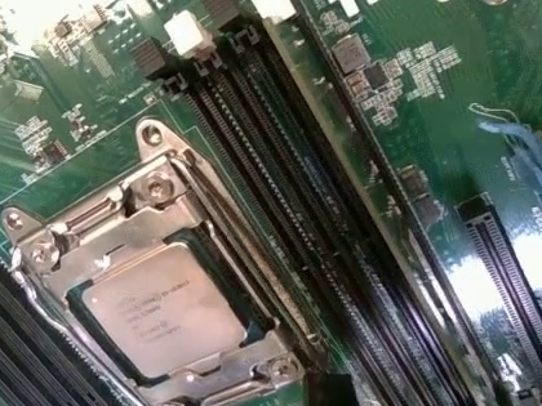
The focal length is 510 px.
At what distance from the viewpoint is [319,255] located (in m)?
0.146

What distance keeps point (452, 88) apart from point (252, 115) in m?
0.051

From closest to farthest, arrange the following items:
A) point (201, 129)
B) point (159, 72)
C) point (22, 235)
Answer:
point (159, 72)
point (201, 129)
point (22, 235)

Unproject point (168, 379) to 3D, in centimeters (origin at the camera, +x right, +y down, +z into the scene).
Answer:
(-3.4, 6.0, 16.9)

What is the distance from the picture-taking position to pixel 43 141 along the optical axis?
0.152 meters

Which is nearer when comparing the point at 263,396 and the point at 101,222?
the point at 101,222

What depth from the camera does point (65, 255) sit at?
6.20 inches

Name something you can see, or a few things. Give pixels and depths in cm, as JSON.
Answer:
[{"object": "cpu", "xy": [161, 309], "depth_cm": 15.7}, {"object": "green motherboard", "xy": [418, 84], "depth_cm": 12.9}]

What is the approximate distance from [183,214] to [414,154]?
0.066m

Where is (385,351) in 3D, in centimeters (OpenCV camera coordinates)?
(3.6, 4.6, 15.5)

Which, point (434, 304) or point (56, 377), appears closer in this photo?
point (434, 304)

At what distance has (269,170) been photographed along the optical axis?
141 millimetres

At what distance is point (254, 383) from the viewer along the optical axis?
0.166m

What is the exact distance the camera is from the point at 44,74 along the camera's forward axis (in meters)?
0.144

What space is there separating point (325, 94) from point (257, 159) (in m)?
0.027

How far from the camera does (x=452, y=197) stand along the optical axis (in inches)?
5.42

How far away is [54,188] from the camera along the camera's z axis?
157 millimetres

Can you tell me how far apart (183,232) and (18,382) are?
0.323 ft
